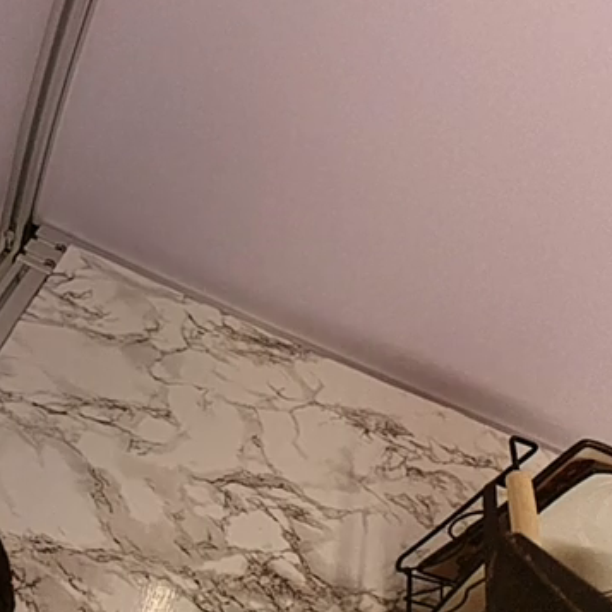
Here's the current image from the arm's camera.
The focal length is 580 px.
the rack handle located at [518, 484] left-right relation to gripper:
right
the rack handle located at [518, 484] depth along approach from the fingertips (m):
0.190
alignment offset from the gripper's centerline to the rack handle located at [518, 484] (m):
0.183 to the right, 0.181 down
